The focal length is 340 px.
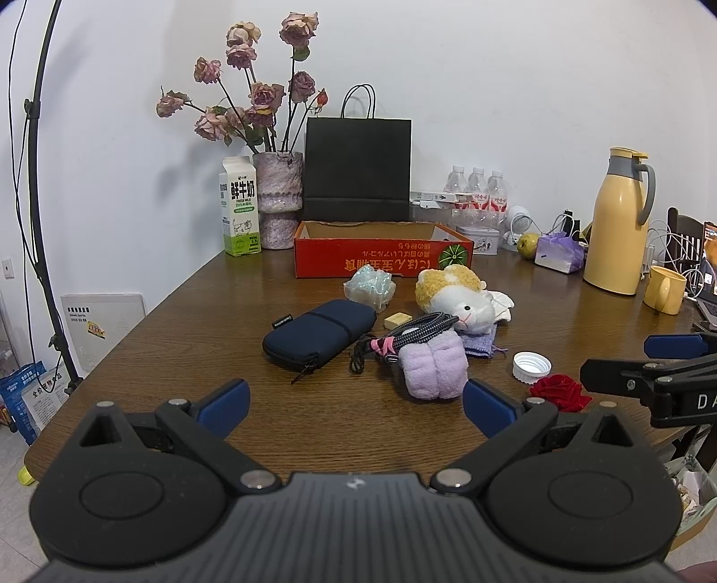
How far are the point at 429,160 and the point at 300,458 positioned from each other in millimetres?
842

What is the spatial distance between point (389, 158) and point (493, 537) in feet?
2.594

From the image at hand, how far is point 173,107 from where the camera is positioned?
0.588 metres

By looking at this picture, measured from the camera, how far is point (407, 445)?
22.7cm

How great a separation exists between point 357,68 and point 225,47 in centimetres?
38.4

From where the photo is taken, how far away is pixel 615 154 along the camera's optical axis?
0.502 m

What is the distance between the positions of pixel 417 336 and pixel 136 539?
0.288 meters

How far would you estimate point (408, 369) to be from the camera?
267 millimetres

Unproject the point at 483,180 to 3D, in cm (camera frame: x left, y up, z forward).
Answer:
(-36.3, 34.0, 87.0)

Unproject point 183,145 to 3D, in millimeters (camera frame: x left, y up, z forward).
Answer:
(492, 435, 784)

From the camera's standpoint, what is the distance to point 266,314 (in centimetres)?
43.9

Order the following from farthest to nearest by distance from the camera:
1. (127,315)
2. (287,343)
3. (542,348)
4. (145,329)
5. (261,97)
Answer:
(127,315) > (261,97) > (145,329) > (542,348) > (287,343)

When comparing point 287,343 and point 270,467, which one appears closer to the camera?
point 270,467

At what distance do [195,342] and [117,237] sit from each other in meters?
0.796

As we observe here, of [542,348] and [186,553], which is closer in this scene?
[186,553]

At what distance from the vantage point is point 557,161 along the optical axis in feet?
2.809

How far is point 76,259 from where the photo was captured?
86.2 centimetres

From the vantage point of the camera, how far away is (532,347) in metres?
0.361

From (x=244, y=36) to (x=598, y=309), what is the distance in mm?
878

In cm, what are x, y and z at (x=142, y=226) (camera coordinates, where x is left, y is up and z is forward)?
(65.3, 22.2, 85.2)

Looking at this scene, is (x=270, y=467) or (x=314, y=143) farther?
(x=314, y=143)

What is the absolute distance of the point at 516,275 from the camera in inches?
25.52

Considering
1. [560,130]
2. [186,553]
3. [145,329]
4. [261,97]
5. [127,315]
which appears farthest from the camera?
[127,315]
